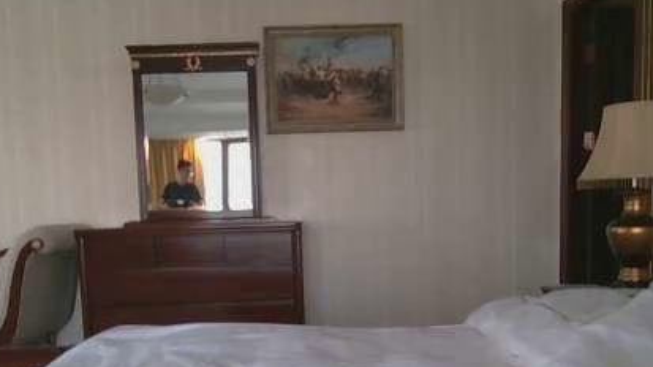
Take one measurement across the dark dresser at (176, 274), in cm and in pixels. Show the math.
Real span ≈ 111.9 cm
Opposite edges: (80, 280), (301, 267)
Apparent span = √((301 - 80)² + (280 - 267)²) = 221 px
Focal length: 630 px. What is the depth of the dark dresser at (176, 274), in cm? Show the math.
Depth = focal length × real span / apparent span = 630 × 111.9 / 221 = 319.0 cm
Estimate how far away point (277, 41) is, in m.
3.53
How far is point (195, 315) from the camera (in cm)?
319.7
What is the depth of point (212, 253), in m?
3.17
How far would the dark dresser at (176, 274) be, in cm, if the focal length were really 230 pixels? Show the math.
Depth = focal length × real span / apparent span = 230 × 111.9 / 221 = 116.5 cm
